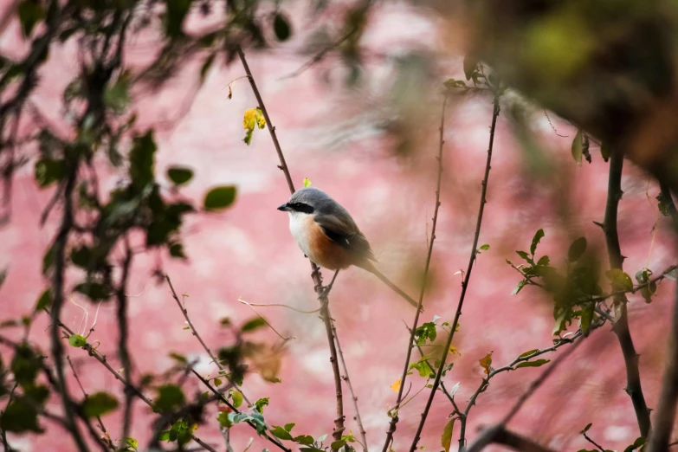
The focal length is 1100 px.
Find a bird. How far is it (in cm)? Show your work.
Location: (332, 236)
Edge pixels: (290, 196), (416, 306)
Size in the image = √((416 − 290)² + (306 − 196)²) = 167 px
Actual size ≈ 20.5 cm
Distance from the camera = focal length × actual size / size in the image = 1100 × 20.5 / 167 = 135.0 cm
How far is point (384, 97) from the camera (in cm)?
69.3
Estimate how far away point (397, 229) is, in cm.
71.0
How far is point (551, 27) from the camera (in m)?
0.652
